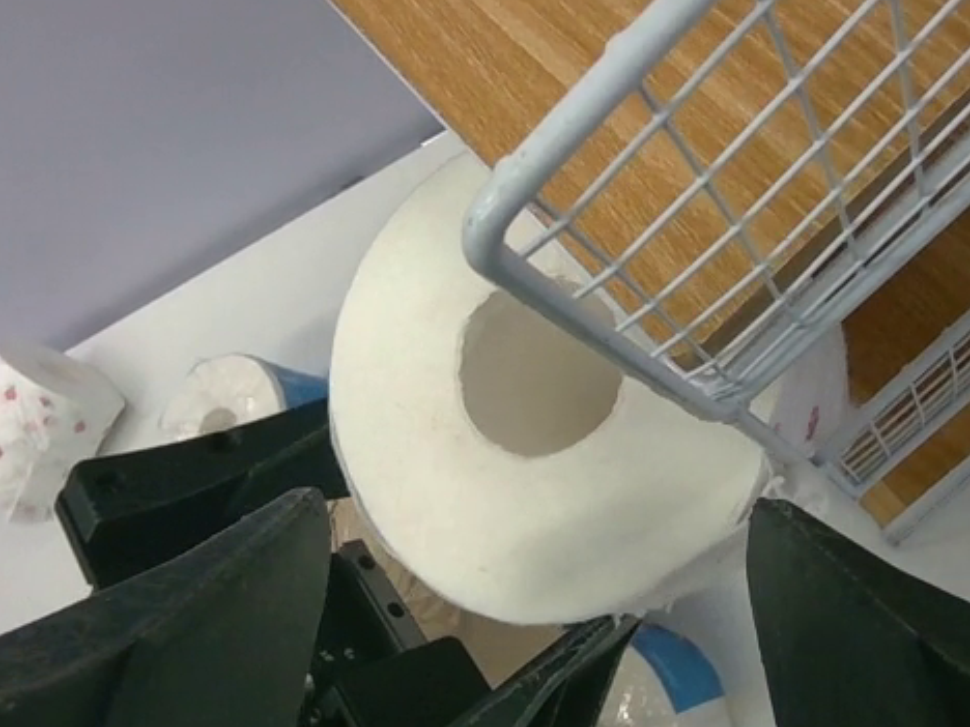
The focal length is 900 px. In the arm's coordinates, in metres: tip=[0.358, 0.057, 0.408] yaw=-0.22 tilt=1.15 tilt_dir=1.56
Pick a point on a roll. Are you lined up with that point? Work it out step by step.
Roll: pixel (512, 460)
Going straight down, the gripper lands at: (615, 524)
Offset right in the image ≈ -0.023 m
Offset up in the image ≈ 0.014 m
Image right, in the arm's axes = (cos(yaw), sin(yaw)) = (cos(-0.22), sin(-0.22)) = (0.976, -0.218)
Image up, in the arm's axes = (-sin(yaw), cos(yaw)) = (0.218, 0.976)
Move = offset right × image right + offset up × image up = -0.023 × (0.976, -0.218) + 0.014 × (0.218, 0.976) = (-0.019, 0.019) m
Goal = tip + move = (0.358, 0.057) + (-0.019, 0.019) = (0.339, 0.076) m
Distance to move = √((-0.019)² + 0.019²) = 0.027 m
Lined up (within 0.02 m)? 0.027 ≥ 0.02, so no
